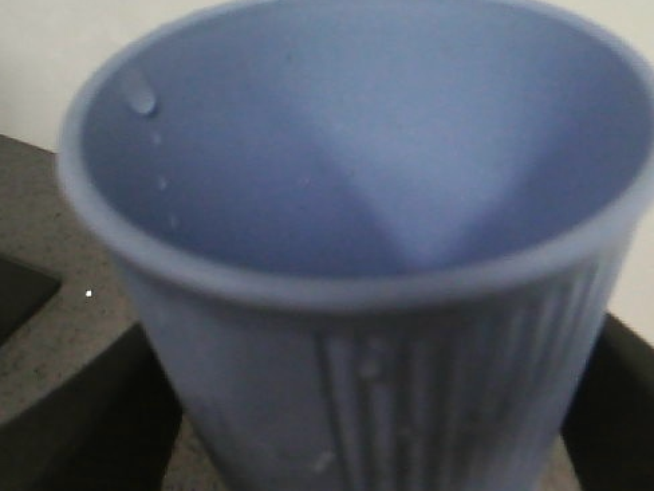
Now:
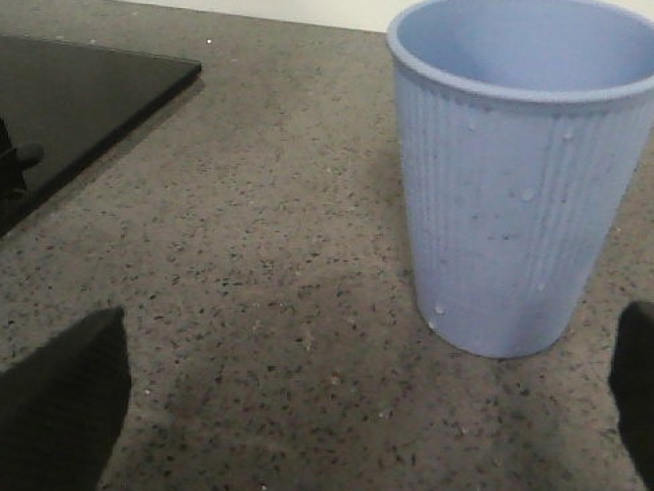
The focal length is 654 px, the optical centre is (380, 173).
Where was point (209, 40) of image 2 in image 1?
hidden
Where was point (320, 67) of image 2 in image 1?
hidden
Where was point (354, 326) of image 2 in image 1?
out of view
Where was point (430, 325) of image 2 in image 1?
out of view
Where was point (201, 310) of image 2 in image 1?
out of view
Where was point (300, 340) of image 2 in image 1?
out of view
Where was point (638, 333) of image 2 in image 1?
on the gripper
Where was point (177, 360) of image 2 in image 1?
out of view
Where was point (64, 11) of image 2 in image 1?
out of view
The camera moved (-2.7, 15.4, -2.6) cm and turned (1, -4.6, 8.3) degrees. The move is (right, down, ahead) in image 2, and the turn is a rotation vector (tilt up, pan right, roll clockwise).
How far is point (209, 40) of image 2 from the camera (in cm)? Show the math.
In image 1: hidden, so can't triangulate
Depth by eye ≈ 46.2 cm
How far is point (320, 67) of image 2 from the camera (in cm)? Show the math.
In image 1: hidden, so can't triangulate
Depth by eye ≈ 42.8 cm
